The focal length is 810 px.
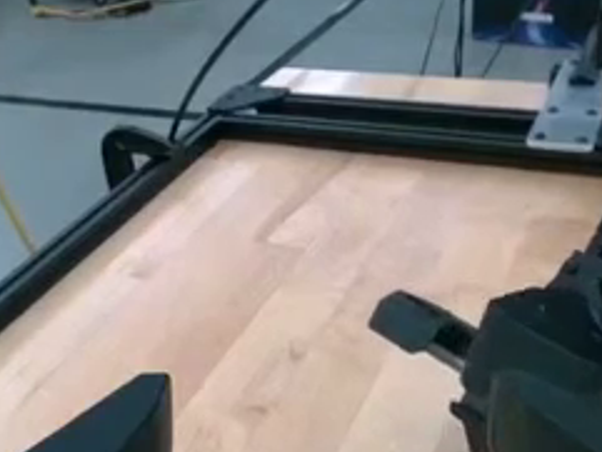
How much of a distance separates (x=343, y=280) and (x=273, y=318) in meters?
0.059

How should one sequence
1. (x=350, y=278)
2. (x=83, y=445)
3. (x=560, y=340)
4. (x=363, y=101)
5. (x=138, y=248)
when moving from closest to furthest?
(x=83, y=445), (x=560, y=340), (x=350, y=278), (x=138, y=248), (x=363, y=101)

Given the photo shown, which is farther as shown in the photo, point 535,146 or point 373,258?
point 535,146

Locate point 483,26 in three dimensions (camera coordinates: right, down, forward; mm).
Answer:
(695, -766, 3190)

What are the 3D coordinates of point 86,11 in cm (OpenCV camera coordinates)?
(-117.5, -116.7, 438.5)

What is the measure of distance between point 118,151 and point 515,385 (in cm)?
65.6

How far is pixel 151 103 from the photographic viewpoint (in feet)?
10.409

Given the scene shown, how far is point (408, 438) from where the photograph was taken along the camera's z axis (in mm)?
420

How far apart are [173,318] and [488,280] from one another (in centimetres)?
20.7

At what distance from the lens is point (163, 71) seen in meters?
3.477

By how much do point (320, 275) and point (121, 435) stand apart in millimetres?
474

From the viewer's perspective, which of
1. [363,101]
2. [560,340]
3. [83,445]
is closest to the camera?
[83,445]

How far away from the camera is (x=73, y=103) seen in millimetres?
3276

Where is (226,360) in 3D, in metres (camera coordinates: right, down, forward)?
(-0.046, 0.082, 0.487)

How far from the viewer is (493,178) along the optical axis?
0.649 metres

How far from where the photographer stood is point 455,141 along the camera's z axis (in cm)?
67.4

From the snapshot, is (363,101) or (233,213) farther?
(363,101)

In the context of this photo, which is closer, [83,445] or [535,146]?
[83,445]

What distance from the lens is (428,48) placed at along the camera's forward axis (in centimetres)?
334.3

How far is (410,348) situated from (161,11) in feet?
13.667

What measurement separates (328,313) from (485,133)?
0.811 feet

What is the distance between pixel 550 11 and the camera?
3.029 metres

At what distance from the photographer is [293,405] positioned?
450 mm
